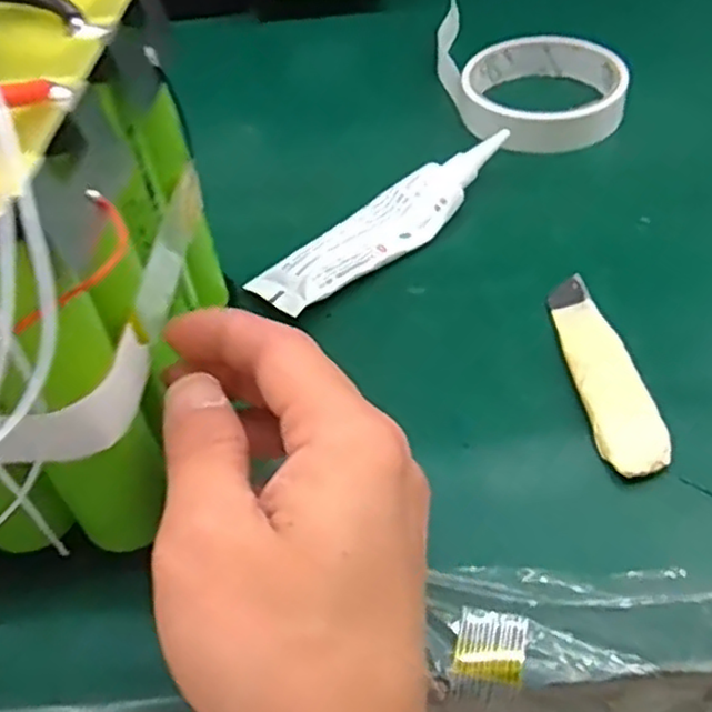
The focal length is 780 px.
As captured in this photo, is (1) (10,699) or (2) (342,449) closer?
(2) (342,449)

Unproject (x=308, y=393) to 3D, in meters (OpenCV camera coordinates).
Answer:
(-0.012, 0.010, 0.200)

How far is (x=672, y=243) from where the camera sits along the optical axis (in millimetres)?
576

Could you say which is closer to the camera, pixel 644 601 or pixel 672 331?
pixel 644 601

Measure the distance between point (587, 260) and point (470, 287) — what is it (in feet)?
0.978

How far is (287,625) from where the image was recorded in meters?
0.169

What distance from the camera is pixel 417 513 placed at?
0.198 m

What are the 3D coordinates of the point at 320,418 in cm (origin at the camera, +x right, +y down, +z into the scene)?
(-0.9, 1.5, 19.3)

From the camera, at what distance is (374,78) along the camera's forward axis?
1.825 feet

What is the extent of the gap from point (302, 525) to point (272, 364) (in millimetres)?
51

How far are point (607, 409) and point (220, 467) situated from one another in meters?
0.150

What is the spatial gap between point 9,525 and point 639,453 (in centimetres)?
21.2

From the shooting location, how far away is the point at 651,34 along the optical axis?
560 millimetres

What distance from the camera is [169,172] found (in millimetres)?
275

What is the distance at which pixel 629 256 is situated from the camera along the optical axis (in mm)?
592

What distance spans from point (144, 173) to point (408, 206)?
15.0cm

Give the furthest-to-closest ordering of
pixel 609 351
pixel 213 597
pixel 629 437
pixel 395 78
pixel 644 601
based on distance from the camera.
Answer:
1. pixel 395 78
2. pixel 609 351
3. pixel 629 437
4. pixel 644 601
5. pixel 213 597

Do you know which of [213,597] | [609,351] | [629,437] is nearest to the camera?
[213,597]

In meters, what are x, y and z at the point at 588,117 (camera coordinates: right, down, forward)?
(0.120, -0.123, 0.397)

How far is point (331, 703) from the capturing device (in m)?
0.167

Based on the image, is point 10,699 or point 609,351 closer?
point 10,699

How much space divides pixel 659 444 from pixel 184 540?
0.168 m

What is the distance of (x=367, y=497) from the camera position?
18.1 cm
